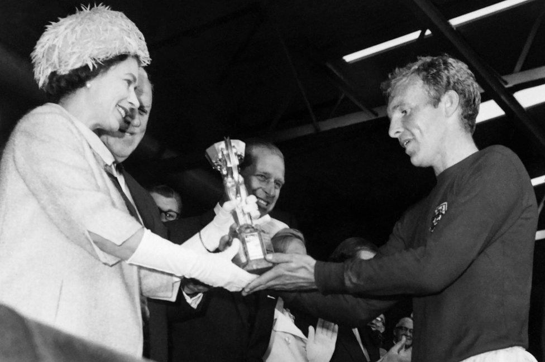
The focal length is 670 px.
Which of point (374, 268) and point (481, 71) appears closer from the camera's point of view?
point (374, 268)

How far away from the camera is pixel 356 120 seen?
6.96 metres

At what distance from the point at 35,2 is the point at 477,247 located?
14.0 feet

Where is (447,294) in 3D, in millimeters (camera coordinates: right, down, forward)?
(449, 292, 1715)

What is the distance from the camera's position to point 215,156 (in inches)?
87.3

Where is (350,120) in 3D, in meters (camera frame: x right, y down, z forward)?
(0.82, -0.63, 6.97)

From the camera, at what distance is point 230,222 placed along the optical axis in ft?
7.16

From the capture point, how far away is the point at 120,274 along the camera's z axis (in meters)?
1.53

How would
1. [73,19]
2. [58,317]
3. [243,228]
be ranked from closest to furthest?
[58,317] → [73,19] → [243,228]

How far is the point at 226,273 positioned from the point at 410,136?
0.76 meters

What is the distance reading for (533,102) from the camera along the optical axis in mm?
6793

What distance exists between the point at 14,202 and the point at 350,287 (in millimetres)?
898

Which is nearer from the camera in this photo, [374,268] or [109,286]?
[109,286]

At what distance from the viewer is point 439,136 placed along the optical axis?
6.62ft

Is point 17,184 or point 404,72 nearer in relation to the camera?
point 17,184

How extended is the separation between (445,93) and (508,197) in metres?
0.47

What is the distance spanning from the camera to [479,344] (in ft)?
5.21

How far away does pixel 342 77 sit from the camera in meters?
6.53

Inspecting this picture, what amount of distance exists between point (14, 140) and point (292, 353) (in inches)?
69.9

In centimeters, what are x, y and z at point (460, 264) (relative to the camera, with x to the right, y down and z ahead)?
(47, 21, 167)

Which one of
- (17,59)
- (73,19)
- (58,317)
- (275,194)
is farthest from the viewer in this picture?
(17,59)

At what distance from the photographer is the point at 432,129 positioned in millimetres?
2031

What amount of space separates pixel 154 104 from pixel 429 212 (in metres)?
4.89
